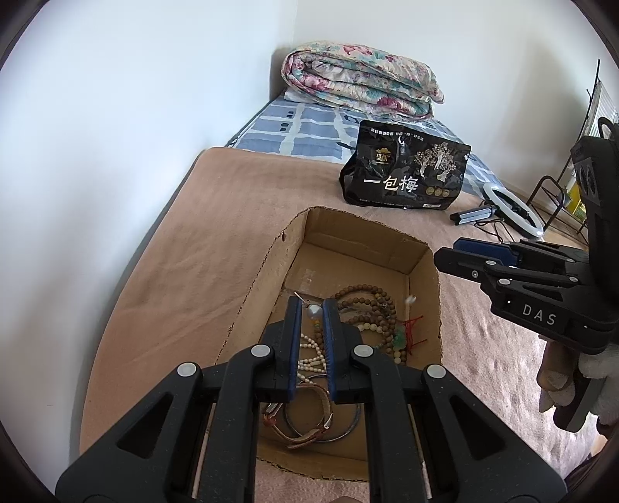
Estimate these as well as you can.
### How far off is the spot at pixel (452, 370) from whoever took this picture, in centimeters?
21.9 cm

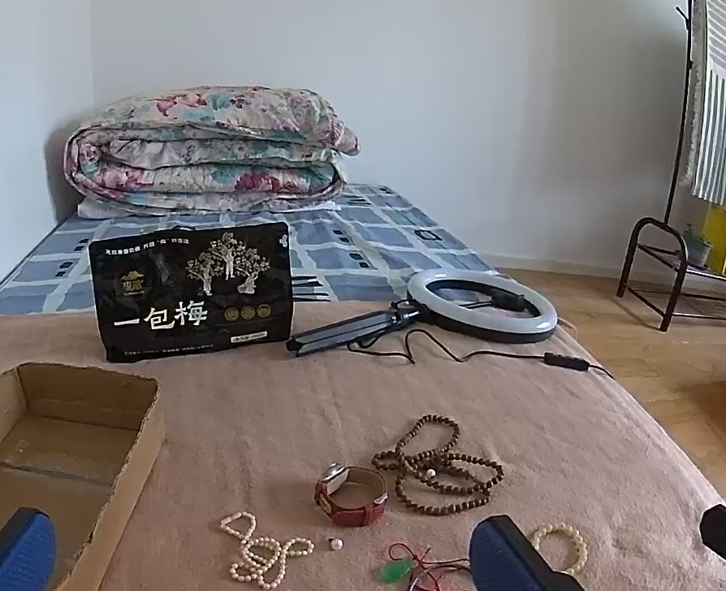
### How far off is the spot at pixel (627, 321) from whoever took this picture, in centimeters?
179.0 cm

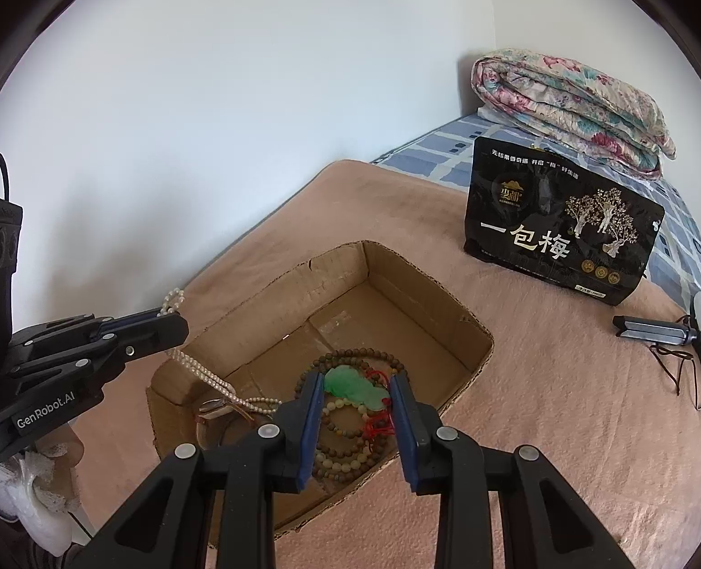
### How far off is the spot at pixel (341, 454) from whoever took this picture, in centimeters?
19.0 cm

